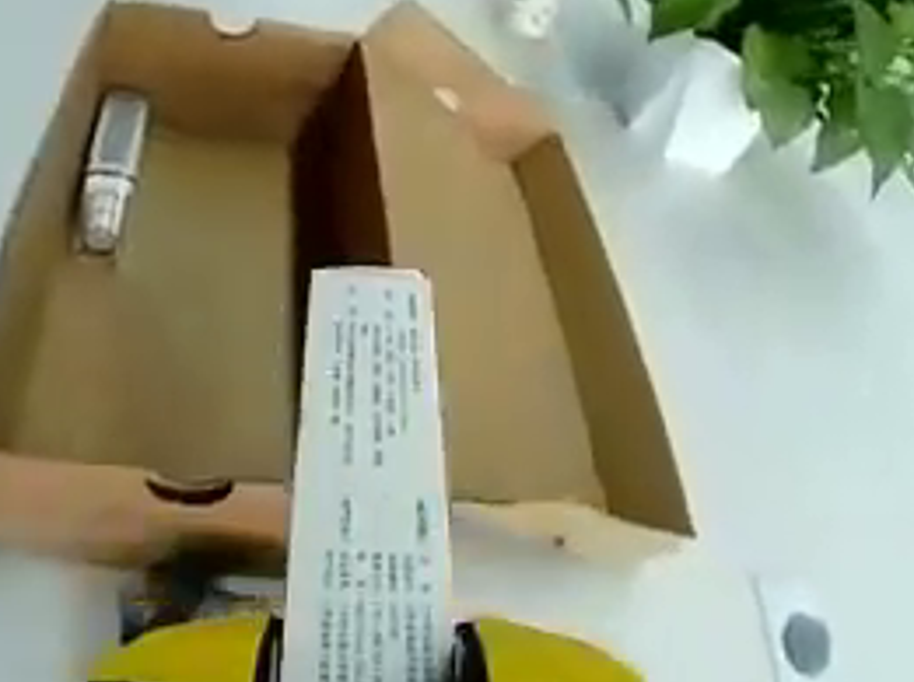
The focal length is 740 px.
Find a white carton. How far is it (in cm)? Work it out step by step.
Position in the image: (365, 547)
Edges: (288, 542), (446, 542)
Size in pixels = 446 - 288 = 158 px
Actual size: about 2.6 cm
Distance from the camera = focal length * actual size / size in pixels = 740 * 2.6 / 158 = 12.2 cm
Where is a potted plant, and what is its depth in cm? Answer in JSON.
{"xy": [786, 5], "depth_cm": 47.1}
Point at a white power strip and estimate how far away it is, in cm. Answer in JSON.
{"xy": [803, 641], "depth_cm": 33.1}
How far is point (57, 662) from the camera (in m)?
0.24
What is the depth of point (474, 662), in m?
0.10
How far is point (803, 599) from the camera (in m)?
0.35
